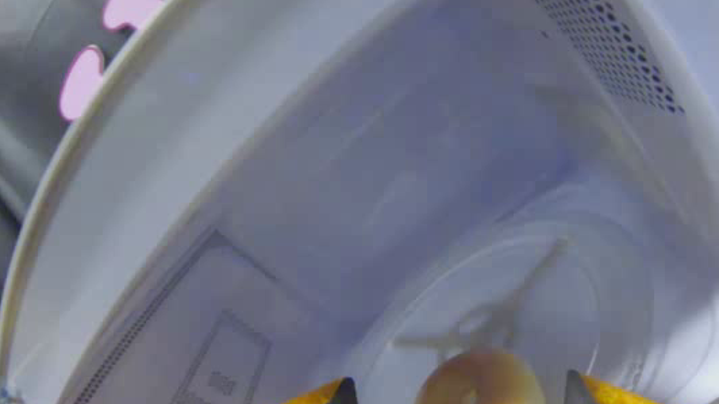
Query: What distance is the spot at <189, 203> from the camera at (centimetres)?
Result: Approximately 8.9 centimetres.
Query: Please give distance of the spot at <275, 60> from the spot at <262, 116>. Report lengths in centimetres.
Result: Straight line: 1.2 centimetres.
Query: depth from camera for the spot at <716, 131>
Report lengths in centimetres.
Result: It's about 7.5 centimetres away.
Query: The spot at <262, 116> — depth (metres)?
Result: Roughly 0.080 metres from the viewpoint.
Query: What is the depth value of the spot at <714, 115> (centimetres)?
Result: I'd estimate 7.1 centimetres.
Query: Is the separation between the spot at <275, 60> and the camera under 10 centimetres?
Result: yes
